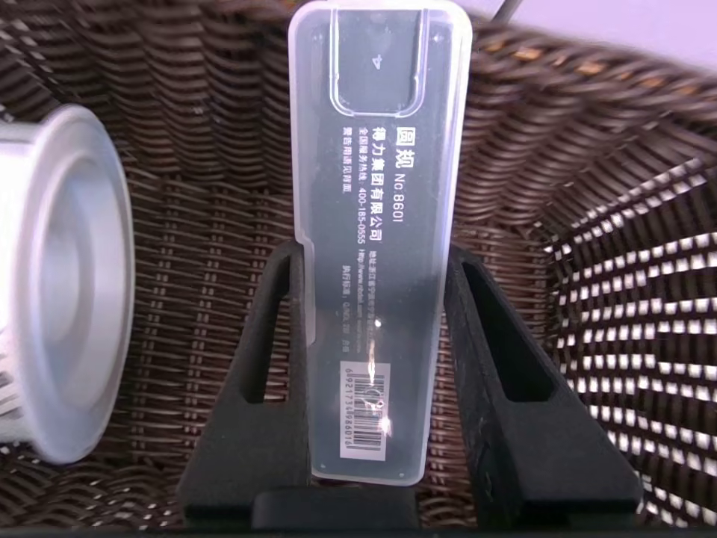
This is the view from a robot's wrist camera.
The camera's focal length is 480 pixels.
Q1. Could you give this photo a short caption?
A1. Gripper holding a translucent case over a basket

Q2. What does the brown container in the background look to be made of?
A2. Woven wicker or a wicker-like material

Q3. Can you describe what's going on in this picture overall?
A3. A black two-fingered gripper holds a long, translucent plastic case with white Chinese print and a barcode. Behind it is a dark brown woven basket, and a white round-rimmed object sits at the left. Light shows through the gaps in the weave on the right.

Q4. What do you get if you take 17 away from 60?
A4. 43

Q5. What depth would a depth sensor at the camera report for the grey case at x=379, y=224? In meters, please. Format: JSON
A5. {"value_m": 0.132}

